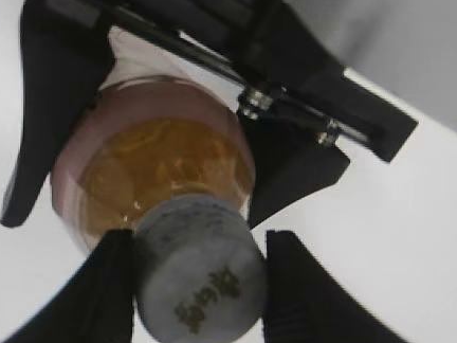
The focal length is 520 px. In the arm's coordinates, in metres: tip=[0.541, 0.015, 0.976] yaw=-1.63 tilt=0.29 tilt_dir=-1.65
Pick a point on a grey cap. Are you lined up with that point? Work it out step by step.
Grey cap: pixel (202, 290)
Going straight down, the gripper lands at: (201, 271)
Gap right in the image ~ -0.004 m
Gap up in the image ~ 0.008 m, ignoring height (the point only appears below the landing spot because of the viewpoint)
Image right, in the arm's axes = (cos(yaw), sin(yaw)) = (cos(-1.63), sin(-1.63)) = (-0.059, -0.998)
Image up, in the arm's axes = (-sin(yaw), cos(yaw)) = (0.998, -0.059)
Move = gap right * image right + gap up * image up = -0.004 * (-0.059, -0.998) + 0.008 * (0.998, -0.059) = (0.008, 0.004) m
Target = tip + move = (0.541, 0.015) + (0.008, 0.004) = (0.549, 0.019) m
Distance to move = sqrt(0.008**2 + 0.004**2) = 0.009 m
Lined up (within 0.02 m)? 0.009 < 0.02, so yes
